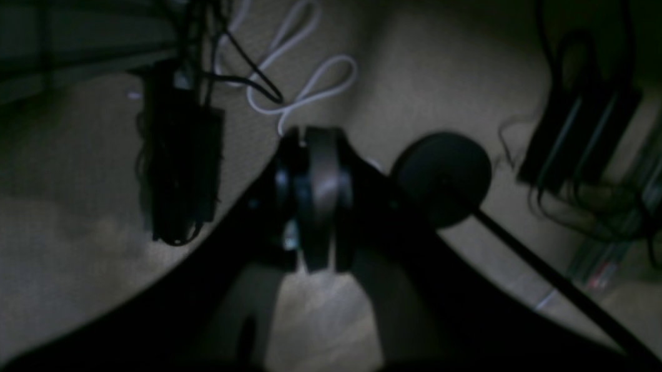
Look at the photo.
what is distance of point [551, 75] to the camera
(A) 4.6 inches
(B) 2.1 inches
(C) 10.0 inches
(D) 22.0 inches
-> (D) 22.0 inches
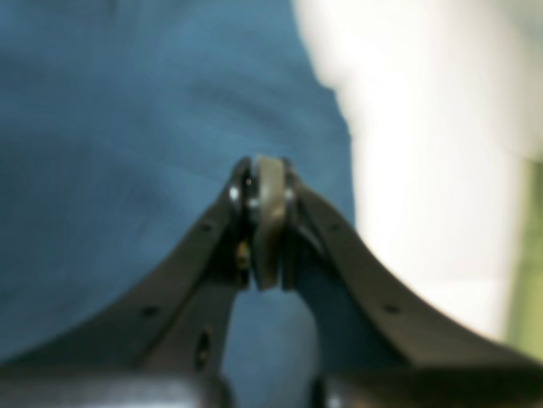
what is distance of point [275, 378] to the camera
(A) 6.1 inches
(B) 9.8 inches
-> (A) 6.1 inches
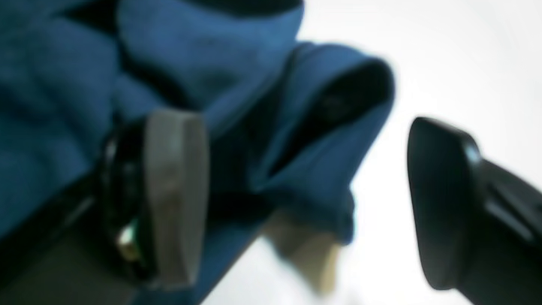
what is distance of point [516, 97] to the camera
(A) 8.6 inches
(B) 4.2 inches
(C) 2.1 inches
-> (A) 8.6 inches
